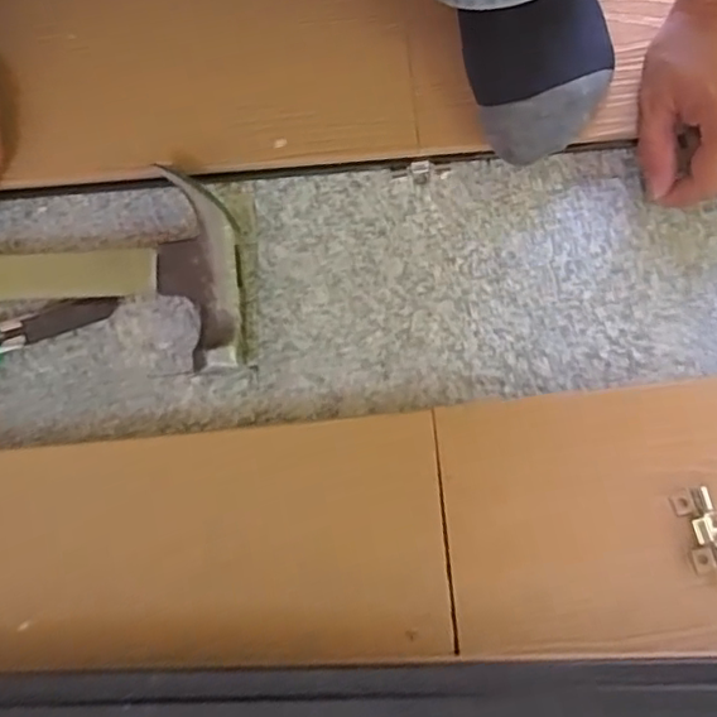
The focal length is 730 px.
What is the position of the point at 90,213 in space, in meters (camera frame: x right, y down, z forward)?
(-0.172, -0.097, 0.482)

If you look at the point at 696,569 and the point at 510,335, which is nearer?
the point at 696,569

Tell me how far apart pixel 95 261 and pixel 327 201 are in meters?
0.143

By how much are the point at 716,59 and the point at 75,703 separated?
0.466 meters

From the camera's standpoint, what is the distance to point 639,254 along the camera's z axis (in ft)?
1.463

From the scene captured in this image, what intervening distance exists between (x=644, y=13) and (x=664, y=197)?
0.461 ft

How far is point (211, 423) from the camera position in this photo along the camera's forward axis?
0.448 meters

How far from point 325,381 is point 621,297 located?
7.49 inches

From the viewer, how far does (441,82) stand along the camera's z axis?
0.453 metres

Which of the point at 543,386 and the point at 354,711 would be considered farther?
the point at 543,386

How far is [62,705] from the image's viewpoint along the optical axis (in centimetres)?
38.9

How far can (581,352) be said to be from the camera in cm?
44.1

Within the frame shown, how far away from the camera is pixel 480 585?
0.403 m

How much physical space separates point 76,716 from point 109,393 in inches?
6.18

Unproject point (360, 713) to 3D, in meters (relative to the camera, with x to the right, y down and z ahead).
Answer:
(0.004, 0.162, 0.388)

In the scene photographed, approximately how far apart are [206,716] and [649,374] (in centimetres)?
28.9

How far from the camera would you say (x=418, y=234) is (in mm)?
463

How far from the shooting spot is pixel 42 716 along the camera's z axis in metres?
0.387

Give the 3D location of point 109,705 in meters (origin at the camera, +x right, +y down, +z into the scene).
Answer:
(-0.111, 0.151, 0.386)

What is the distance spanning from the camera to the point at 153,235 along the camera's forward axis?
18.66 inches

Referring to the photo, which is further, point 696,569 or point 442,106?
point 442,106
